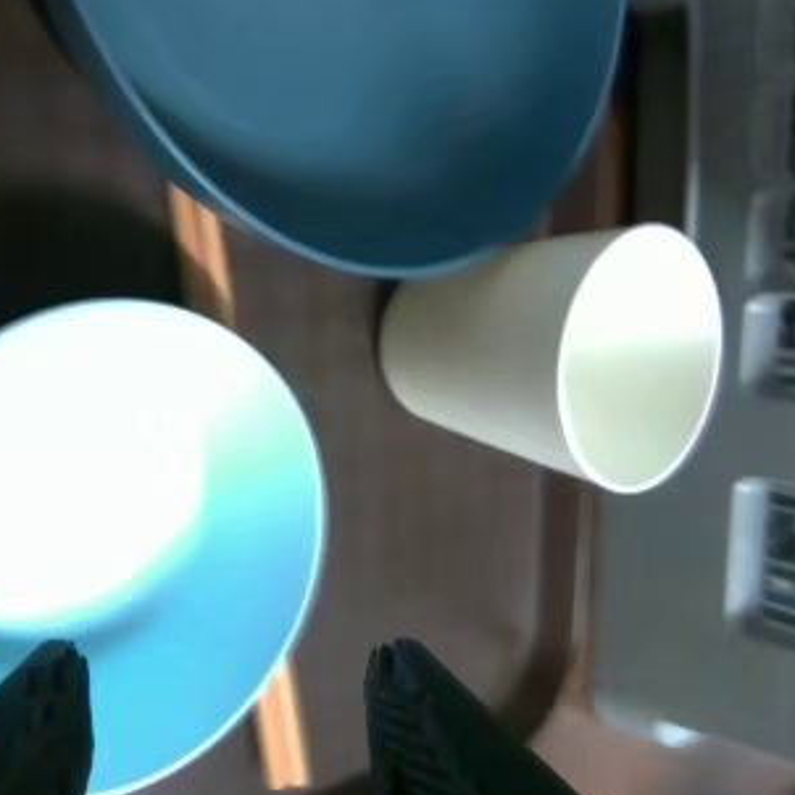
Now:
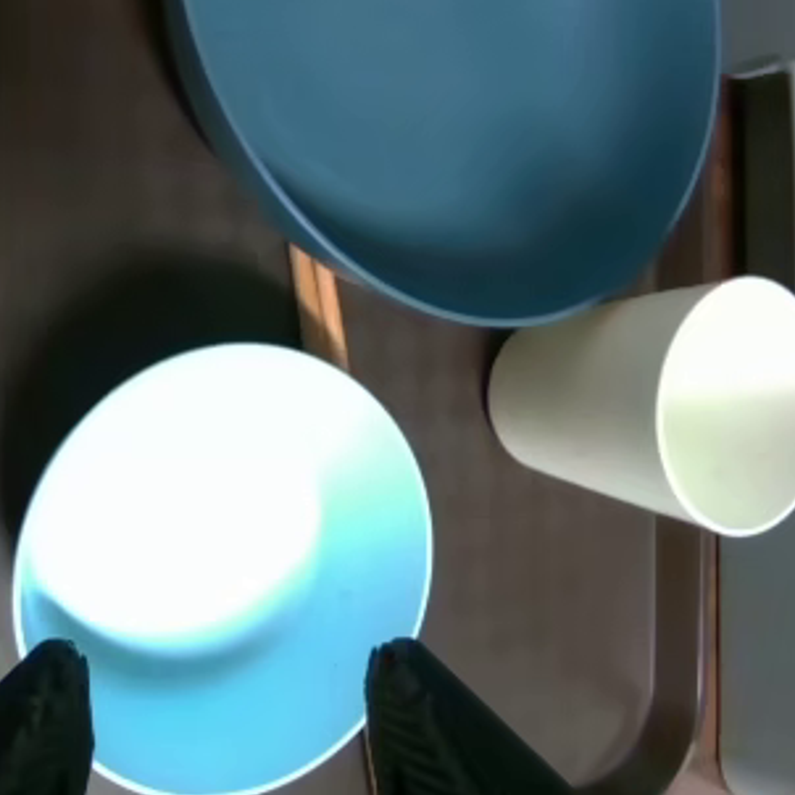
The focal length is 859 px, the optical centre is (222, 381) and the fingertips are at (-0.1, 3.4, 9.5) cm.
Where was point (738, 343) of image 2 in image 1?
[640, 293]
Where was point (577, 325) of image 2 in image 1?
[474, 272]
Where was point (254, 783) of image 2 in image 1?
[137, 775]
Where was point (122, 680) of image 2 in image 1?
out of view
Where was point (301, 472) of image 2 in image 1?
[181, 438]
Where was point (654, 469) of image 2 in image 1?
[552, 426]
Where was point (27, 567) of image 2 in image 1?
out of view
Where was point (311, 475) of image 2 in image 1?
[194, 441]
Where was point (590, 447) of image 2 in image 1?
[488, 402]
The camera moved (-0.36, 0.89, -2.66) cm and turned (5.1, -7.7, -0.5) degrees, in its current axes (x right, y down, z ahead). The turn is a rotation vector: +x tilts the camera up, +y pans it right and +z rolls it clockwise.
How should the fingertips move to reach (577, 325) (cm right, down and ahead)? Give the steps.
Same point in image 1: (474, 272)
Lens distortion: small, but the parallax is too slight for a reliable depth
Depth by eye ≈ 27.8 cm
Right of the camera = (x − centre x) × depth / focal length = (577 − 222) × 27.8 / 859 = 11.5 cm
Down from the camera = (y − centre y) × depth / focal length = (325 − 381) × 27.8 / 859 = -1.8 cm
Offset = (right, down, depth) − fingertips = (11.5, -1.8, 27.8) − (-0.1, 3.4, 9.5) = (11.6, -5.2, 18.3) cm
Between the fingers? no
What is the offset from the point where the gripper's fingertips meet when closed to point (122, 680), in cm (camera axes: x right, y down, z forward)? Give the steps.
Same point in image 1: out of view, so can't triangulate
Depth by eye ≈ 24.3 cm
Right of the camera = (x − centre x) × depth / focal length = (122 − 222) × 24.3 / 859 = -2.8 cm
Down from the camera = (y − centre y) × depth / focal length = (680 − 381) × 24.3 / 859 = 8.5 cm
Offset = (right, down, depth) − fingertips = (-2.8, 8.5, 24.3) − (-0.1, 3.4, 9.5) = (-2.7, 5.1, 14.8) cm
Between the fingers? no
